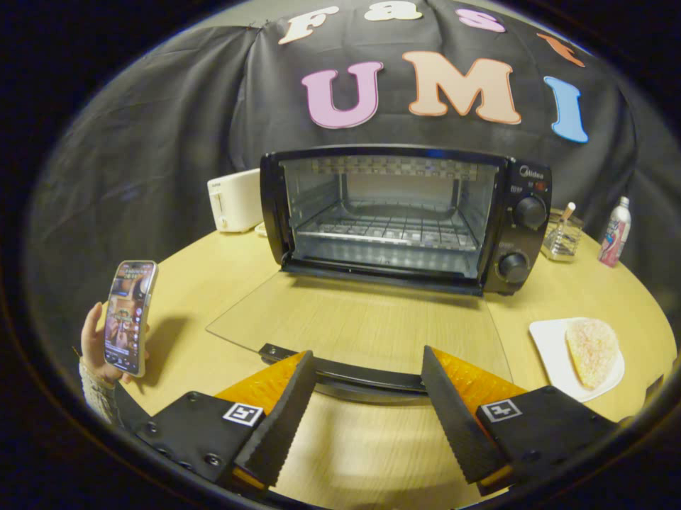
> Estimate the distance that separates point (323, 390) and the white plate at (549, 347).
about 9.0in
> is point (519, 370) more distant from the lens than the table at (198, 283)
nope
> Check whether the distance from the camera to the white plate at (549, 347) is below 3in.
nope
> distance camera point (456, 372)
about 3.8in
> In the actual world, point (262, 202) is how far from the table at (198, 283)?
about 8.2in
> which one is more distant point (323, 390) or point (243, 113)
point (243, 113)
> Of point (276, 141) and point (262, 202), which one is farther from the camera?
point (276, 141)
> Tell me the distance from the camera to point (202, 330).
about 9.2in
